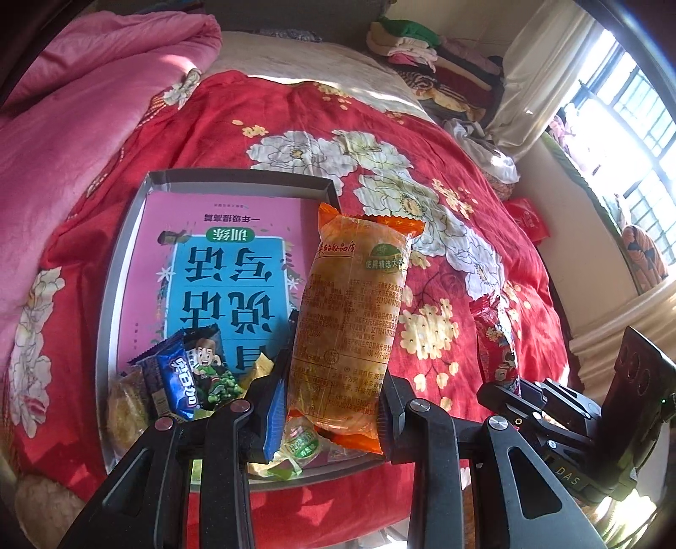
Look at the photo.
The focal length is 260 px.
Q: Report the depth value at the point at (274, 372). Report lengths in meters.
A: Roughly 0.098 meters from the viewpoint.
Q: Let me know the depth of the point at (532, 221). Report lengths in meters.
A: It's about 1.200 meters away.
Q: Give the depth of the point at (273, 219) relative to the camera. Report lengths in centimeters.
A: About 27.6 centimeters from the camera.
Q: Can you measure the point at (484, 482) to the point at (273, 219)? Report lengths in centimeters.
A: My estimate is 28.3 centimeters.
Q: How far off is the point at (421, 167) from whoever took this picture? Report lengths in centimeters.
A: 44.1 centimeters from the camera.
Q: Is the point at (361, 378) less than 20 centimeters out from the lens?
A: yep
